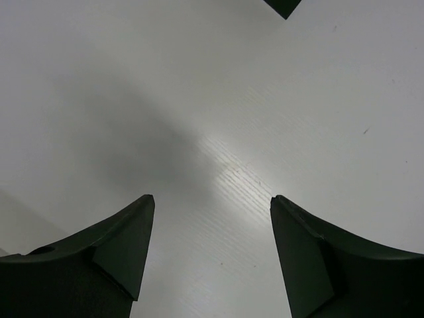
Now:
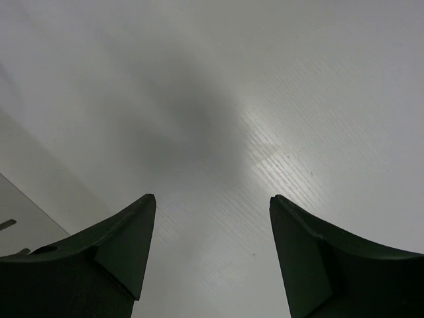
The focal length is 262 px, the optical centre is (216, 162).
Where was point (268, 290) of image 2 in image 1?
[240, 295]
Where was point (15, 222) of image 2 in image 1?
out of view
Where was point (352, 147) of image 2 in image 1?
[289, 156]
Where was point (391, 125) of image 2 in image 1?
[316, 134]
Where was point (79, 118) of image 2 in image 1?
[44, 162]
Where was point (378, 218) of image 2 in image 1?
[322, 213]
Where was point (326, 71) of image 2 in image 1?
[257, 97]
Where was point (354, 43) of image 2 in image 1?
[275, 72]
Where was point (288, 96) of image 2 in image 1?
[229, 120]
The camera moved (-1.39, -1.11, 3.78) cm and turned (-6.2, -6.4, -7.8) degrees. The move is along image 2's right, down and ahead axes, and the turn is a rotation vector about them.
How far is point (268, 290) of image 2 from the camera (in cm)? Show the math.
Match in image 1: (240, 295)
Lens distortion: small
Corrected for the turn = (240, 295) rotated by (6.2, 6.4, 7.8) degrees = (252, 266)
Disparity in y = 266 - 290 = -24 px
Pixels from centre = 266 - 162 = 104 px
Depth = (focal length * move down - pixels from centre * move ahead) / disparity = (262 * (-1.11) - 104 * 3.78) / (-24) = (-290.82 - 393.12) / (-24) = -683.94 / (-24) = 28.5 cm
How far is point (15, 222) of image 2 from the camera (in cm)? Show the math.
Match in image 1: out of view, so can't triangulate
Depth ≈ 24.7 cm
